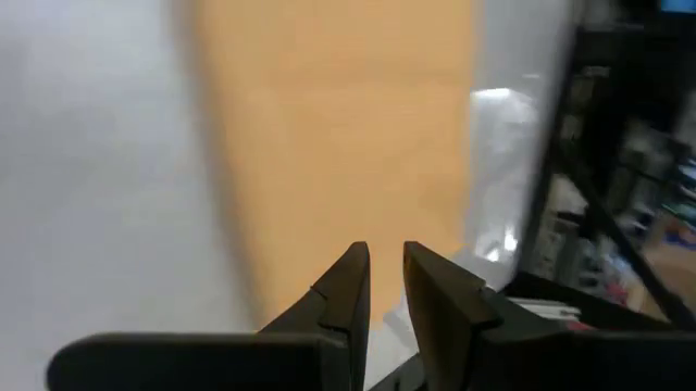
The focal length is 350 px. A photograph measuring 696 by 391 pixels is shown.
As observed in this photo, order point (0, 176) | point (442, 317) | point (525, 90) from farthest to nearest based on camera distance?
point (525, 90) > point (0, 176) > point (442, 317)

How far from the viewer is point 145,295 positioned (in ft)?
0.53

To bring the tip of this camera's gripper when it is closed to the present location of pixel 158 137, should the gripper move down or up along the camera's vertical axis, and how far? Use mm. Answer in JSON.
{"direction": "up", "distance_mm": 45}

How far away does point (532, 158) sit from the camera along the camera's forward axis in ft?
1.65

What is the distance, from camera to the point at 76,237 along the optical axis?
0.14m

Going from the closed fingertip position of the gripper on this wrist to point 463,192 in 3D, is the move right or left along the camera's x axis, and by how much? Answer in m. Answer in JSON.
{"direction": "right", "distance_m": 0.109}

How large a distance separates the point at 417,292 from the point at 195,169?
0.12 meters

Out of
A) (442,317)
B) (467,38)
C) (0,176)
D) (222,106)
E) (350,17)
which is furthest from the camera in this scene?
(467,38)

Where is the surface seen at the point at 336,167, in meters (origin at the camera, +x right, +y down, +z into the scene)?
(-0.009, -0.020, 0.225)

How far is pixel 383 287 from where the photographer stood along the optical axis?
0.30 metres

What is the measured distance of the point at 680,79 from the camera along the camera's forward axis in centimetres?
42.6

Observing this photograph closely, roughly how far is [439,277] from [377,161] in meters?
0.18

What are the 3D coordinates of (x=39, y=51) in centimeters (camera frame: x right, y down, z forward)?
(-10.3, -4.9, 11.6)

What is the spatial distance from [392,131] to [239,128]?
12.1 centimetres

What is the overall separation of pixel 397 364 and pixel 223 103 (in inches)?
12.10

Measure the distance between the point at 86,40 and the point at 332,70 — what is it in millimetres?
117

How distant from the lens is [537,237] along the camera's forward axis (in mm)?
606

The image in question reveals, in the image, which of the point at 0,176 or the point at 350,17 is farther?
the point at 350,17

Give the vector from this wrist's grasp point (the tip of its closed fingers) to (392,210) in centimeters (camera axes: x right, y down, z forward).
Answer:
(2.3, -1.0, 17.1)

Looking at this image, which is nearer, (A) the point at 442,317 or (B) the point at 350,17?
(A) the point at 442,317

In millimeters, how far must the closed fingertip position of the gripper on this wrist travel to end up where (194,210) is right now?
103

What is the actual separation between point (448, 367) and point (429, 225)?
270 millimetres

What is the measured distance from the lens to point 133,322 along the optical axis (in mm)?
160

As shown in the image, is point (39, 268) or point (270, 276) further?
point (270, 276)

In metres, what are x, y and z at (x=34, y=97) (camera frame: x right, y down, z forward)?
(-0.107, -0.034, 0.117)

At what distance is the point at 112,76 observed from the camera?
131mm

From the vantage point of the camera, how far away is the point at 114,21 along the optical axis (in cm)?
12.7
